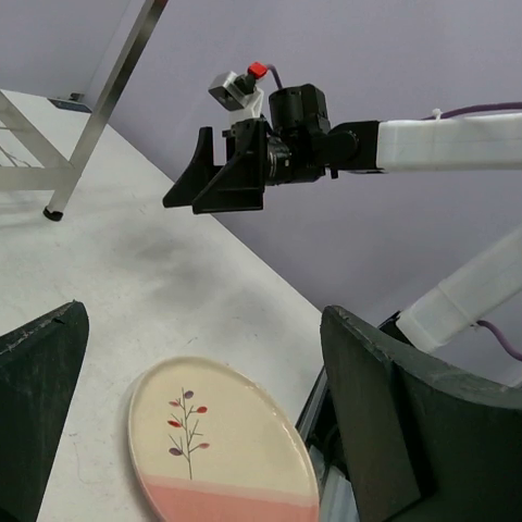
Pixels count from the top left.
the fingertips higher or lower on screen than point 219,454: higher
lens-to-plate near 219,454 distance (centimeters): 40
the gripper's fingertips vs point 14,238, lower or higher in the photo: lower
